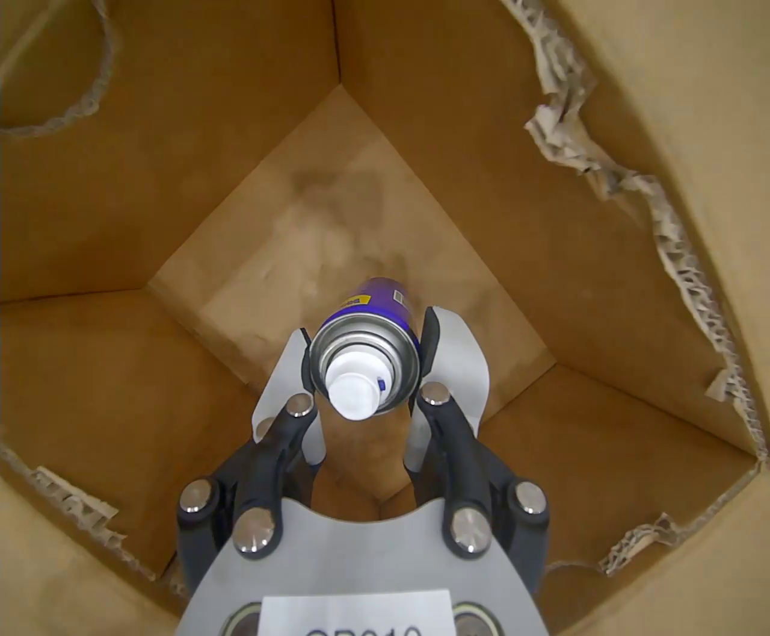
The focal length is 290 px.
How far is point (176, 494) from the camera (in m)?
0.146
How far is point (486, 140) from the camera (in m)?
0.130
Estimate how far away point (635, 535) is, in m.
0.131
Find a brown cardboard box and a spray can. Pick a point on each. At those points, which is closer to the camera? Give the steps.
Brown cardboard box: at (231, 188), depth: about 22.2 cm
Spray can: at (364, 352), depth: about 9.6 cm
Compare the depths: 9.6 < 22.2
Closer: spray can
